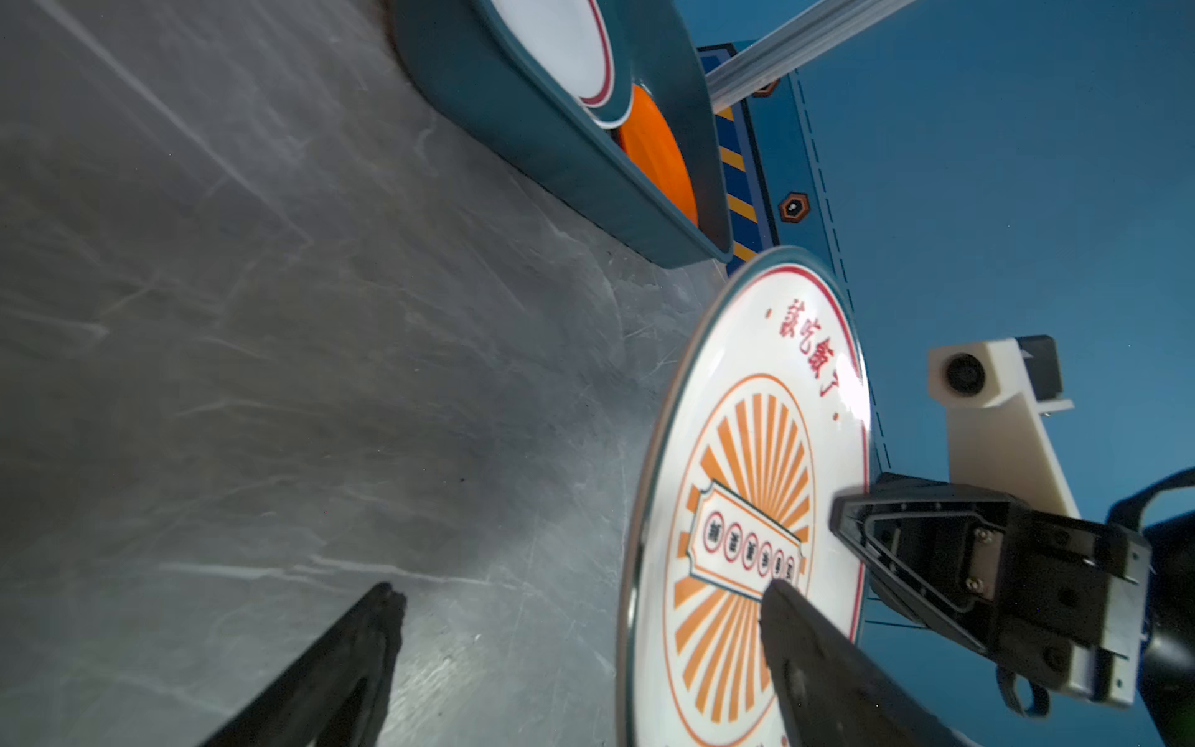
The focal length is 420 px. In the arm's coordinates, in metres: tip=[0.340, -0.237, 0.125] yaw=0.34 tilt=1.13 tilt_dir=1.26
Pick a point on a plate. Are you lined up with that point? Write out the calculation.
Plate: at (761, 437)
Where the gripper would land if lowered vertically: (579, 608)
Gap right in the picture ~ 0.068 m
Gap up in the picture ~ 0.043 m
Picture right, in the arm's axes = (cos(yaw), sin(yaw)) = (cos(0.34), sin(0.34)) = (0.943, 0.333)
Picture up, in the arm's axes = (-sin(yaw), cos(yaw)) = (-0.333, 0.943)
Move = gap right * picture right + gap up * picture up = 0.068 * (0.943, 0.333) + 0.043 * (-0.333, 0.943) = (0.050, 0.063) m
Target = tip + move = (0.340, -0.237) + (0.050, 0.063) = (0.390, -0.174) m
Length of the move = sqrt(0.050**2 + 0.063**2) = 0.080 m
Lined up (within 0.02 m)? 0.080 >= 0.02, so no
